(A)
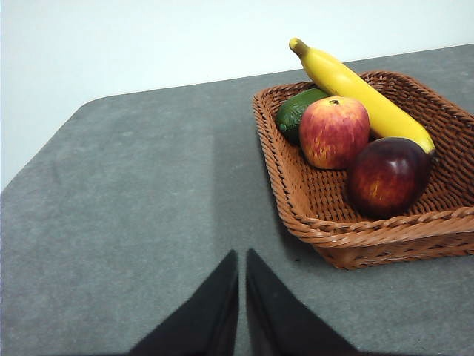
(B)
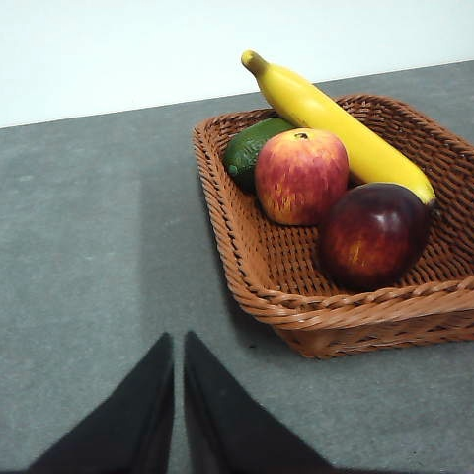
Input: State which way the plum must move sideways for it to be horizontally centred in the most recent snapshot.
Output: Left
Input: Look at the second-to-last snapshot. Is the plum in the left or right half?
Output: Right
